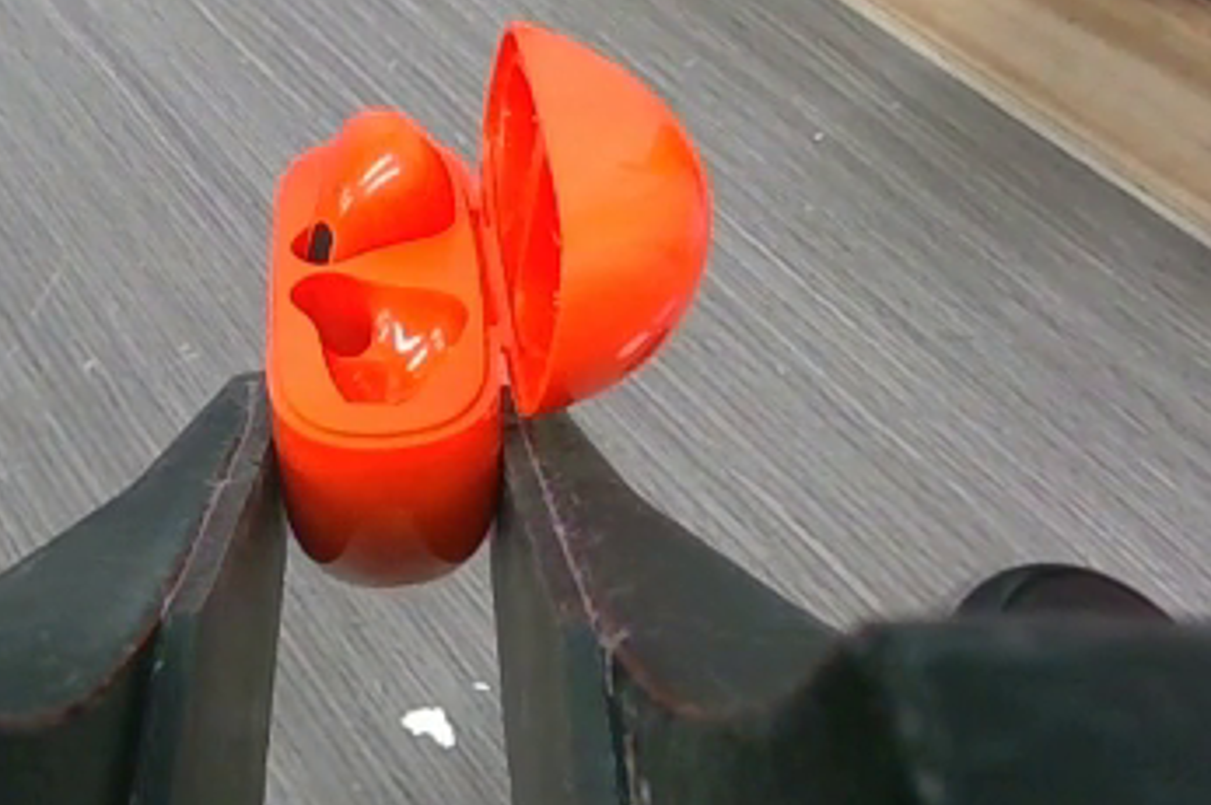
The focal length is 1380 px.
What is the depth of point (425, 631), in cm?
27.8
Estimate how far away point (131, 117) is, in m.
0.377
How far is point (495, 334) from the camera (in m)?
0.122
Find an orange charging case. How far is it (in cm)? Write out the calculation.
Pixel: (439, 292)
Endpoints: (280, 472), (636, 77)
Span in the image = sqrt((636 - 280)^2 + (472 - 77)^2) = 532 px
Real span ≈ 4.6 cm
Depth = focal length * real span / span in the image = 1380 * 4.6 / 532 = 11.9 cm
